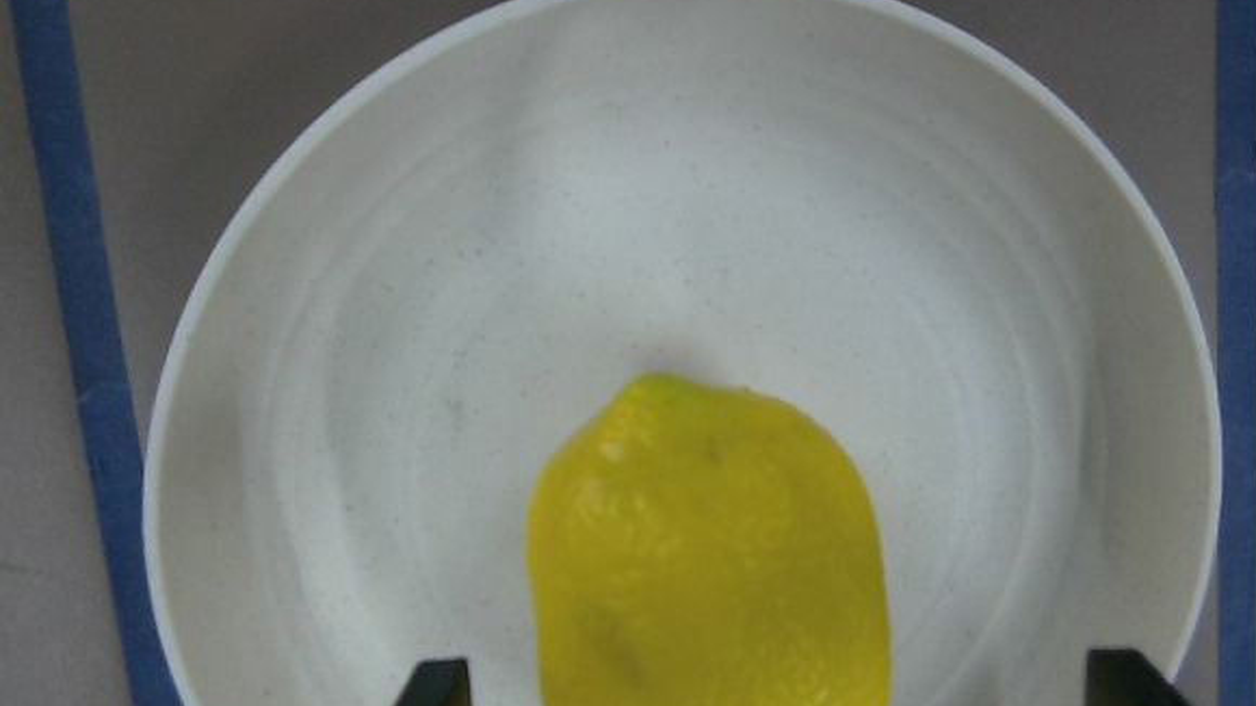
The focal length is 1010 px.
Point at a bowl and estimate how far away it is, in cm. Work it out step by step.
Location: (772, 182)
Edges: (157, 400), (1213, 400)
Size in pixels = 1213 - 157 = 1056 px
Physical size ≈ 19.0 cm
Depth = focal length * physical size / size in pixels = 1010 * 19.0 / 1056 = 18.2 cm
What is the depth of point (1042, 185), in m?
0.191
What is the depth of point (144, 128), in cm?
18.6
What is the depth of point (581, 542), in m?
0.151
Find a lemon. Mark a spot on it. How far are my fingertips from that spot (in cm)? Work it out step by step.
Where the fingertips would meet: pixel (771, 676), depth ≈ 16.0 cm
Lemon: pixel (709, 579), depth ≈ 14.6 cm
Ahead = object depth - fingertip depth = 14.6 - 16.0 = -1.4 cm
Right of the fingertips ≈ -1.0 cm
Down from the fingertips ≈ -1.9 cm
Distance = sqrt(ahead^2 + right^2 + down^2) = sqrt((-1.4)^2 + (-1.0)^2 + (-1.9)^2) = 2.6 cm
